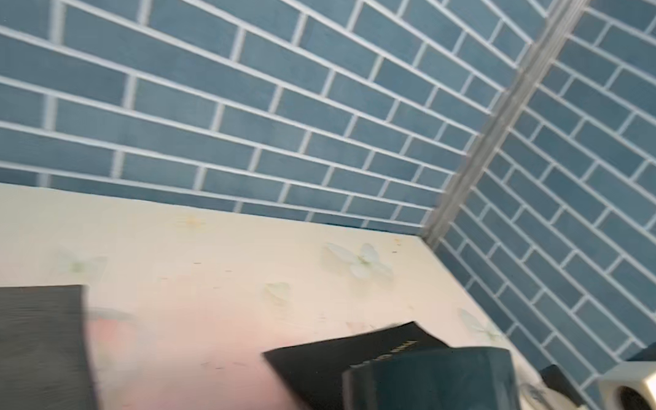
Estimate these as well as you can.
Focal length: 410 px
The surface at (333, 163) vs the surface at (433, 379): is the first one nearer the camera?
no
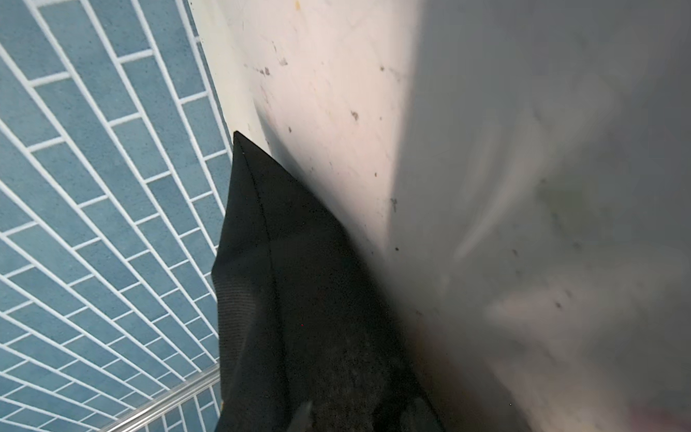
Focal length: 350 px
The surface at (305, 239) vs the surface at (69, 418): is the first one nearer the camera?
yes
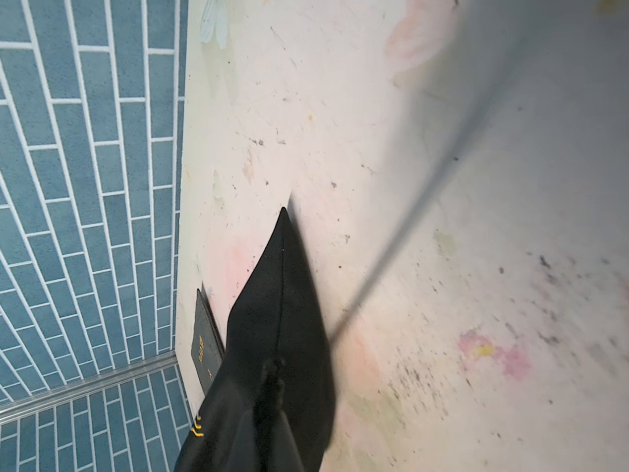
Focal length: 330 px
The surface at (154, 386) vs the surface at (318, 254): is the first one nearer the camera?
no
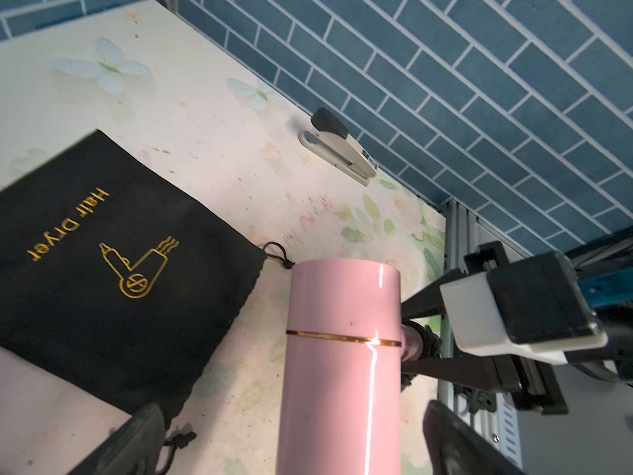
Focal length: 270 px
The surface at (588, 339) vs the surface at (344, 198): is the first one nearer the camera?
yes
